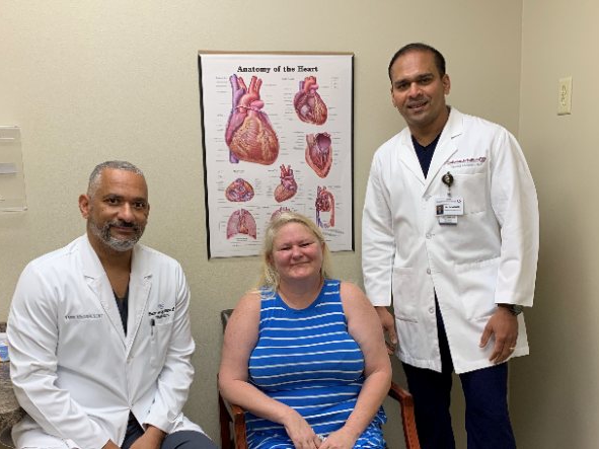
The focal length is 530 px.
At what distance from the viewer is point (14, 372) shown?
1.61m

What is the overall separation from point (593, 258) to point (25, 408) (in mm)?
2075

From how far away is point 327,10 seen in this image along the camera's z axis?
2.31 meters

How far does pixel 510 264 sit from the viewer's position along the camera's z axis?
1.87 m

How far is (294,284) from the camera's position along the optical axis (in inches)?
73.8

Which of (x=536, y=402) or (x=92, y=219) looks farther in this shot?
(x=536, y=402)

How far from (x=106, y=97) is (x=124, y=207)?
67 cm

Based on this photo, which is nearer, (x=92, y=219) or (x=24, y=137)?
(x=92, y=219)

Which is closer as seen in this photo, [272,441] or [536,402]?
[272,441]

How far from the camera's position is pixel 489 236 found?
6.41ft

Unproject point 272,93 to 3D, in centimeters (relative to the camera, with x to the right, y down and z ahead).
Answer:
(-12, -57, 231)

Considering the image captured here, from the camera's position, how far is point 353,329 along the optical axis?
1860 millimetres

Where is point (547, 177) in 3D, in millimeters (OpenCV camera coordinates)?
(1091, -205, 2325)

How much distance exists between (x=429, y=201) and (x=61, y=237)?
1498mm

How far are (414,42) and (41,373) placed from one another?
6.52 ft

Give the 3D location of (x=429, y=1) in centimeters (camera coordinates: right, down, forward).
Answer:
(58, -100, 239)

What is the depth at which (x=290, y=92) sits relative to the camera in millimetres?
2320

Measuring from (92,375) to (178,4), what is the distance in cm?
148

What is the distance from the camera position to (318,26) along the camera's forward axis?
231 cm

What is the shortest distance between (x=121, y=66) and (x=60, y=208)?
63 centimetres

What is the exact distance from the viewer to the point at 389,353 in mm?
2136
